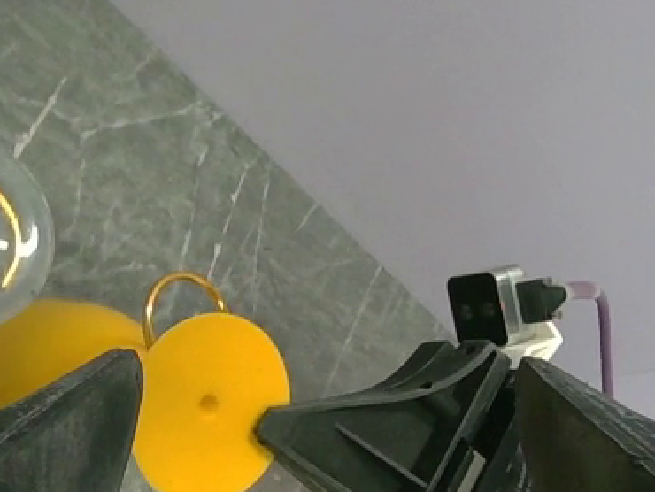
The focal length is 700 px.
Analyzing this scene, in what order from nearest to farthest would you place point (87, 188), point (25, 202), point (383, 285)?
point (25, 202) < point (87, 188) < point (383, 285)

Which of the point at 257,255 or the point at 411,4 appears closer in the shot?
the point at 411,4

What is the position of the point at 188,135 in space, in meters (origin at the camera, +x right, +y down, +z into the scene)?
(-0.150, -0.119, 0.758)

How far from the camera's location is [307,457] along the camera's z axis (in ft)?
0.94

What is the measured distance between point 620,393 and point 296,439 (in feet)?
3.01

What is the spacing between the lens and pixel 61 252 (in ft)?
1.96

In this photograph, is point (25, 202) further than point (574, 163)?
No

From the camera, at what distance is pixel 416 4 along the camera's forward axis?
0.66m

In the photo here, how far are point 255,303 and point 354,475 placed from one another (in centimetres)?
48.8

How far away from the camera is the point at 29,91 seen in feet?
2.02

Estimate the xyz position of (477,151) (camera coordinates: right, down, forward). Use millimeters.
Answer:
(170, -106, 790)

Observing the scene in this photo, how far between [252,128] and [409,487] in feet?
1.97

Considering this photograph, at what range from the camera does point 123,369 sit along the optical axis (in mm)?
136

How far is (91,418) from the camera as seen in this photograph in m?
0.12

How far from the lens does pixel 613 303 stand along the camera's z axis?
0.95m

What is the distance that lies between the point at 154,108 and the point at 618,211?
0.54 metres

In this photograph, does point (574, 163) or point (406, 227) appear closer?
point (574, 163)

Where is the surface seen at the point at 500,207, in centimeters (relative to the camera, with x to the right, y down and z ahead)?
(21.3, -4.6, 85.6)

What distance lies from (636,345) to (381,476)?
0.84 m

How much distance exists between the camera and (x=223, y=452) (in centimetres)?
27.3

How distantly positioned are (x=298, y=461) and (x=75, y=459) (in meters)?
0.18

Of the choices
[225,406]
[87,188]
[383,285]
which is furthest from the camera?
[383,285]

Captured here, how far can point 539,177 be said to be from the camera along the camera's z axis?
2.629 feet
